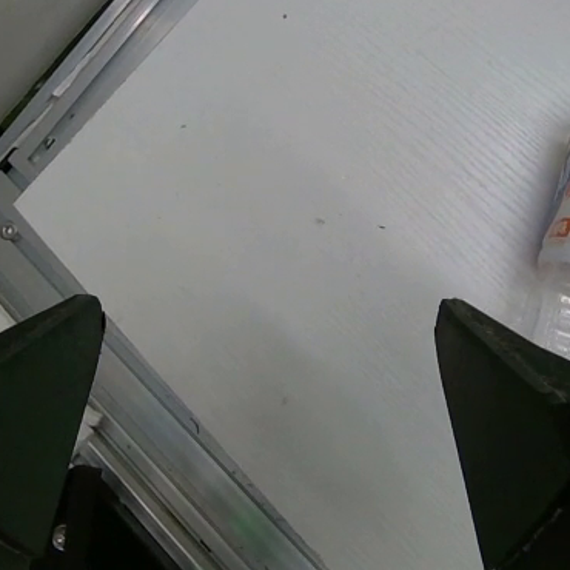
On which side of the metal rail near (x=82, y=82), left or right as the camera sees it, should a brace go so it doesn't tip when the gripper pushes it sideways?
left
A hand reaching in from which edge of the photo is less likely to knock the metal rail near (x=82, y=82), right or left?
right
